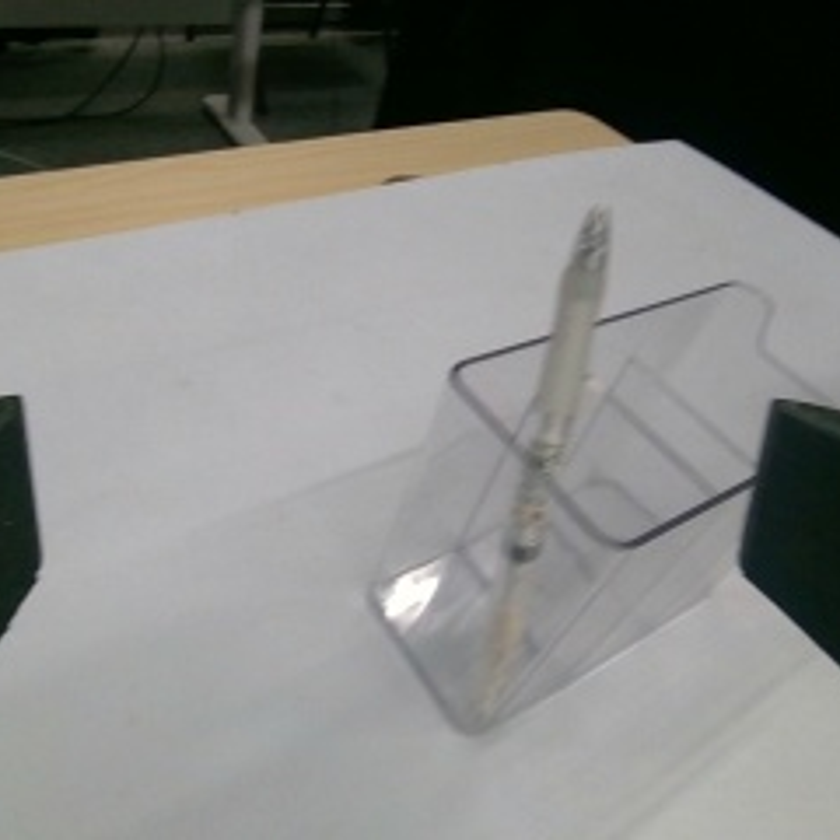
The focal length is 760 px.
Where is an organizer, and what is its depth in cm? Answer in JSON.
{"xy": [645, 491], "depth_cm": 24.9}
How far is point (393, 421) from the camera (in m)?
0.32
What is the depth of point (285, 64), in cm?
211.1
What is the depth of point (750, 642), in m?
0.28
